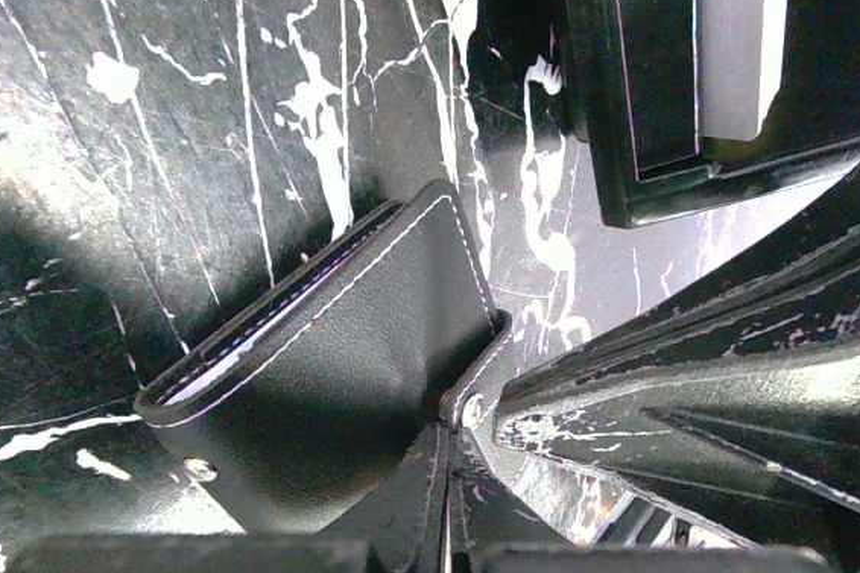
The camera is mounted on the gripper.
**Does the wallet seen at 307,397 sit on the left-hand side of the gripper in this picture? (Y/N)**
Y

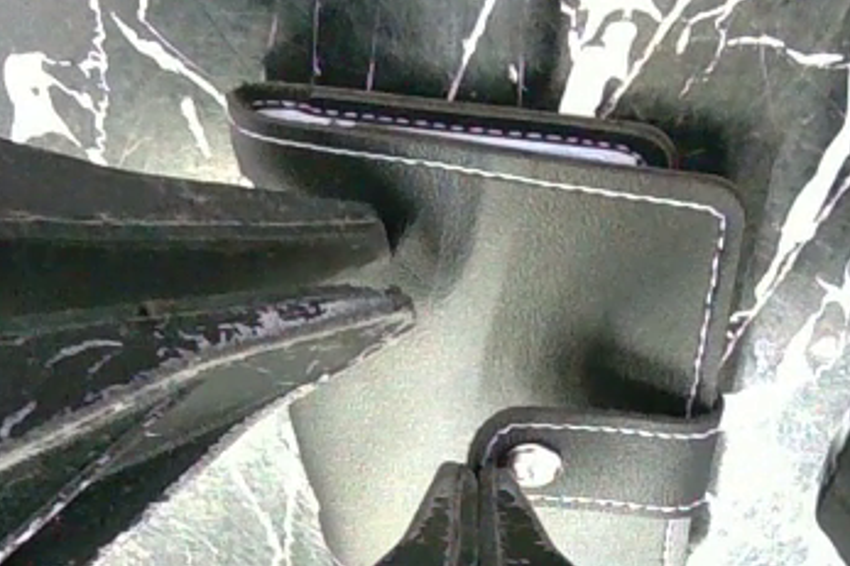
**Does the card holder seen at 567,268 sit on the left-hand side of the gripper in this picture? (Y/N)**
N

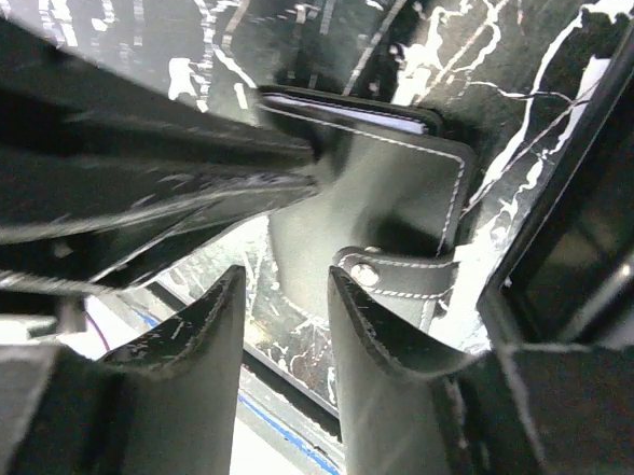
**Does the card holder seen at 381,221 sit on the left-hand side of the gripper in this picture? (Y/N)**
N

